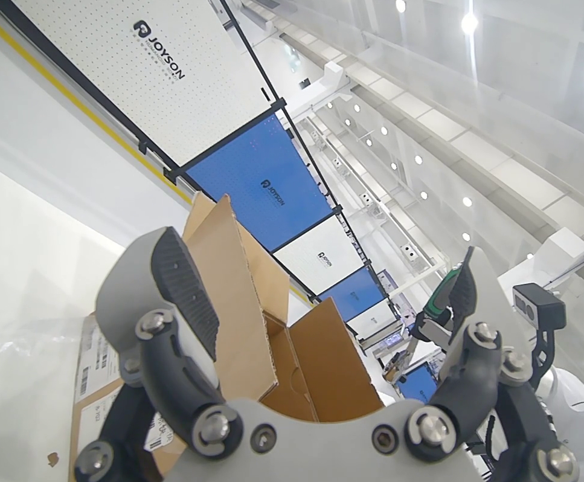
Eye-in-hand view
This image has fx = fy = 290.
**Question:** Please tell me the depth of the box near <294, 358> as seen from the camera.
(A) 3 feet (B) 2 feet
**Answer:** (B) 2 feet

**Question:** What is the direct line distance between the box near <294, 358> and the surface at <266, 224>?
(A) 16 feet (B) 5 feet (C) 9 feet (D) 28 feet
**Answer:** (C) 9 feet

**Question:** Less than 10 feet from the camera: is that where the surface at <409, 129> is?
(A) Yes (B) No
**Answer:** (B) No

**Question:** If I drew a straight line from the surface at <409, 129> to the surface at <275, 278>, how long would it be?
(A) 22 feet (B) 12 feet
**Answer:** (A) 22 feet

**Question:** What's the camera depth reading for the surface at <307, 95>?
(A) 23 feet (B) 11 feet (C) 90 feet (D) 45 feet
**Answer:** (A) 23 feet

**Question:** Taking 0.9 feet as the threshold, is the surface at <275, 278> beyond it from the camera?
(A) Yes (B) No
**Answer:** (A) Yes

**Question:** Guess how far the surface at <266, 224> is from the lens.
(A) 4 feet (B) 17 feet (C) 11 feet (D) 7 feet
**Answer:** (C) 11 feet

